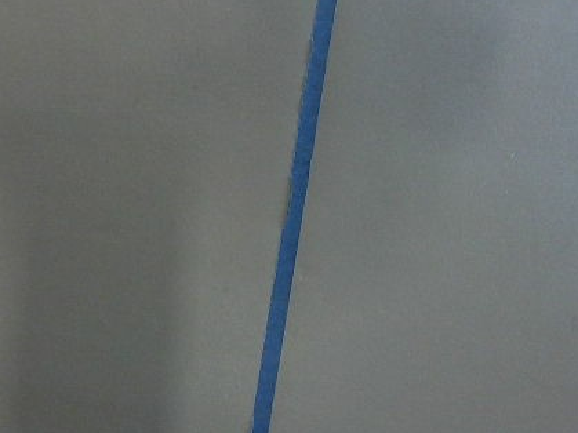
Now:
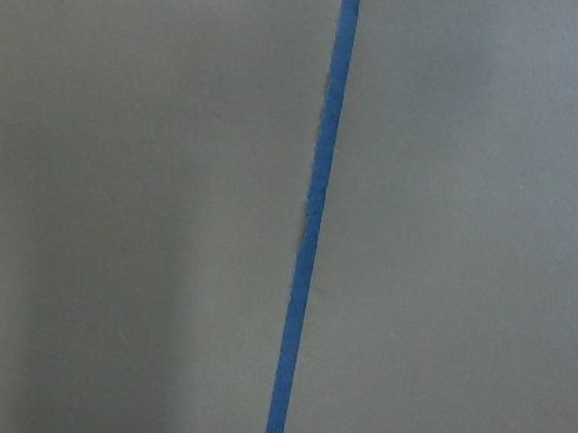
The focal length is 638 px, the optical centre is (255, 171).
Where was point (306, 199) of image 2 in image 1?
[290, 172]
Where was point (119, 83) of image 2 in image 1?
[93, 56]
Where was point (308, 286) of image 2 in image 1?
[294, 262]
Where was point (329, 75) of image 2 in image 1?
[311, 43]
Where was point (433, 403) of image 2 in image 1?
[425, 379]
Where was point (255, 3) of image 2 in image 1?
out of view
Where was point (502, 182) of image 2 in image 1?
[493, 151]
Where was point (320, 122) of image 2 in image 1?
[303, 92]
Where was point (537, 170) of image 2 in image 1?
[529, 137]
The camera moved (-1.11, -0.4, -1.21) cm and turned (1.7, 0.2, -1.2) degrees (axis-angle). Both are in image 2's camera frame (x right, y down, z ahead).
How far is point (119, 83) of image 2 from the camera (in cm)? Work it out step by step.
Match in image 1: (93, 56)
Lens distortion: small
Without the rotation = (93, 56) rotated by (-1.7, -0.2, 1.2) degrees = (94, 72)
Disparity in x = 94 - 119 = -25 px
Pixels from centre = 94 - 255 = -161 px
Depth = (focal length · move right - pixels from centre · move ahead) / disparity = (638 · (-1.11) - (-161) · (-1.21)) / (-25) = (-708.18 - 194.81) / (-25) = -902.99 / (-25) = 36.1 cm
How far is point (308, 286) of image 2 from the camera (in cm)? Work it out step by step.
Match in image 1: (294, 262)
Lens distortion: small
Without the rotation = (294, 262) rotated by (-1.7, -0.2, 1.2) degrees = (290, 282)
Disparity in x = 290 - 308 = -18 px
Pixels from centre = 290 - 255 = 35 px
Depth = (focal length · move right - pixels from centre · move ahead) / disparity = (638 · (-1.11) - 35 · (-1.21)) / (-18) = (-708.18 - (-42.35)) / (-18) = -665.83 / (-18) = 37.0 cm
